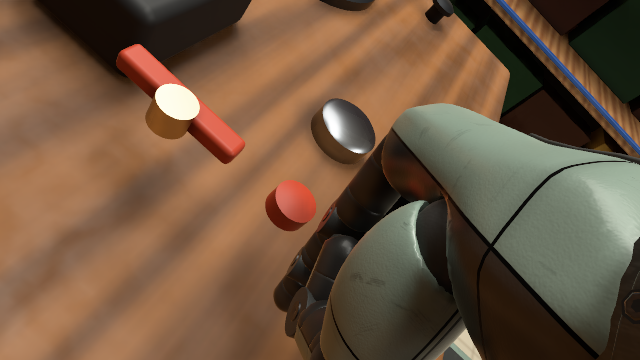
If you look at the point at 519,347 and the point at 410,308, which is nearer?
the point at 519,347

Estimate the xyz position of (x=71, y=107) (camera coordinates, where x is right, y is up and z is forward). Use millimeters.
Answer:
(-135, 39, 233)

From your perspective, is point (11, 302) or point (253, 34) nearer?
point (11, 302)

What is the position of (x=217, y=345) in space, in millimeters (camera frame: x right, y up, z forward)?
(-51, -83, 216)

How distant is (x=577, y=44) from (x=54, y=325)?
7.314 ft

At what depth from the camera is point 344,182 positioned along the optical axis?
32.9cm

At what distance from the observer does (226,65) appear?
1.043 feet

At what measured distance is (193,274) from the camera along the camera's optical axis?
0.23m

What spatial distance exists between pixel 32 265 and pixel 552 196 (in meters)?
0.20

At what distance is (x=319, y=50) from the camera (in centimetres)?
39.9

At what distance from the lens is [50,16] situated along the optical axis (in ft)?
0.83

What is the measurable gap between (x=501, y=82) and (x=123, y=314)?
1.966 feet

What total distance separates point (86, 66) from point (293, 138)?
0.460 feet

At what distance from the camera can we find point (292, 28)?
1.283 feet

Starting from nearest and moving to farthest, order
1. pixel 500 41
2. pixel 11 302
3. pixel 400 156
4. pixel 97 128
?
pixel 400 156
pixel 11 302
pixel 97 128
pixel 500 41

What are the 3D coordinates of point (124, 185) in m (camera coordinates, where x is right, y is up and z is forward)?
(-0.104, -0.003, 0.229)

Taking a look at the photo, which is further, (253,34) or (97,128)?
(253,34)

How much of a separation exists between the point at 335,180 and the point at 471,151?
235 millimetres

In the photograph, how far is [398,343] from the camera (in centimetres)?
9.1

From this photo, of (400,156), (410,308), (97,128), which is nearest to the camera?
(410,308)

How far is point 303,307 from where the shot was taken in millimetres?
139

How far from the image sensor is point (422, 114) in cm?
12.2
